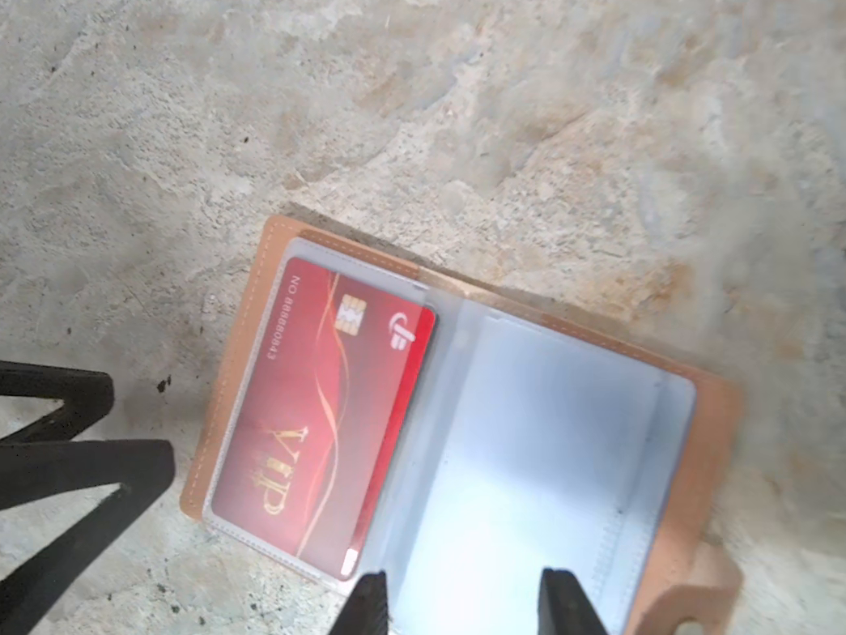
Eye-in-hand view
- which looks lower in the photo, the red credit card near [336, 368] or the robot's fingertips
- the robot's fingertips
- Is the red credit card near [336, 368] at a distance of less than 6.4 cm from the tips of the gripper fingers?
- no
